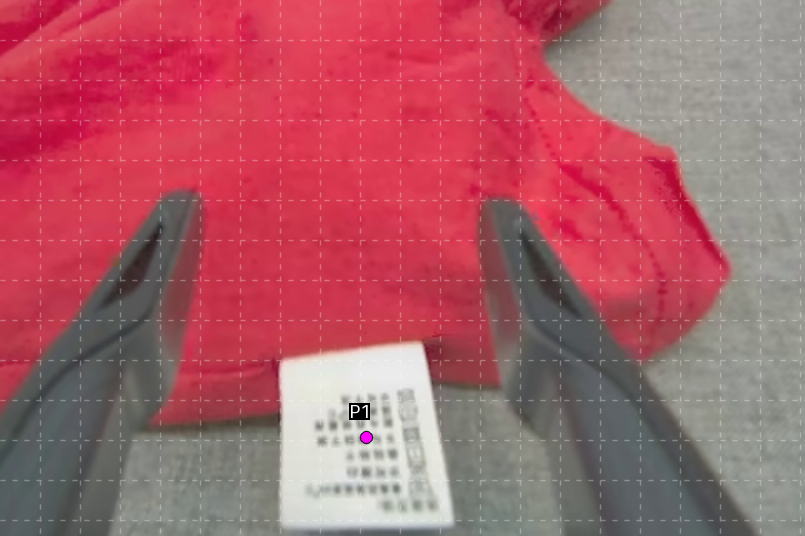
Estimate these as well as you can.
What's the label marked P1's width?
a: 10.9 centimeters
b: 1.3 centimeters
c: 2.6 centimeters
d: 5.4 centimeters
c: 2.6 centimeters
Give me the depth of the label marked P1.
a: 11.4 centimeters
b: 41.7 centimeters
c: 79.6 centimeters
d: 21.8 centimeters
a: 11.4 centimeters
